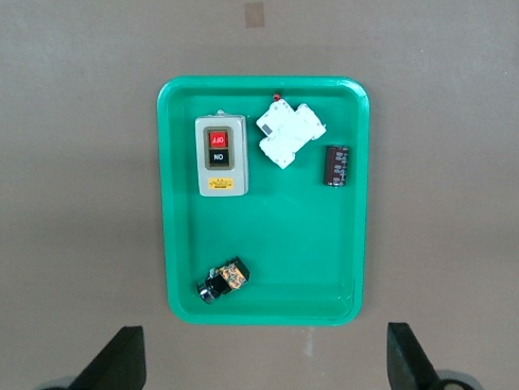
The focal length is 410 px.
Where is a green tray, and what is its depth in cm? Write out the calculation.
Location: (296, 230)
Edge pixels: (263, 77), (263, 323)
Apparent size = 323 - 77 = 246 px
Real size: about 32.9 cm
Depth = focal length * real size / apparent size = 410 * 32.9 / 246 = 54.8 cm
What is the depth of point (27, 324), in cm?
60.0
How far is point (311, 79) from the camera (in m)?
0.504
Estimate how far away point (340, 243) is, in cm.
56.5
